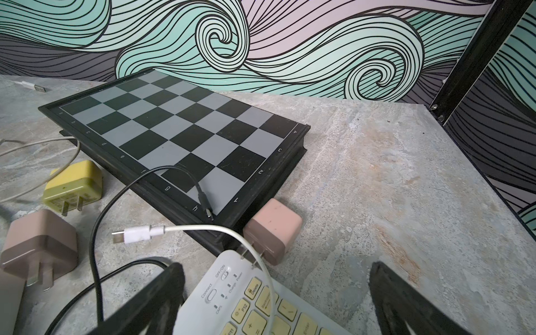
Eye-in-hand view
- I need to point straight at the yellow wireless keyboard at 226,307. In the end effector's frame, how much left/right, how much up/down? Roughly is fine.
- left: 0.04 meters, down: 0.08 meters
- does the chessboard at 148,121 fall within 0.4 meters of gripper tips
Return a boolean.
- true
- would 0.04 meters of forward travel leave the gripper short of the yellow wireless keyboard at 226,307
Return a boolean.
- false
